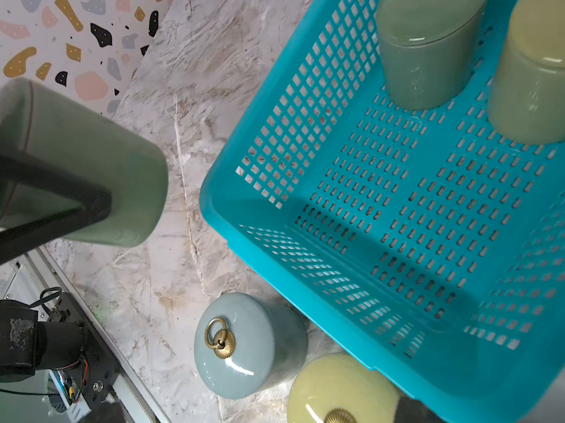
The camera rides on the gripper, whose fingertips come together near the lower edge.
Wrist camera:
With respect to the fingers, the teal basket at (454, 246) is located on the right.
The left/right gap between the gripper fingers and the canister at (426, 25) measures 12.4 centimeters right.
From the viewpoint of this photo, the canister at (426, 25) is 22.0 centimeters away.
The distance between the lens and the teal basket at (454, 246) is 25.3 centimeters.
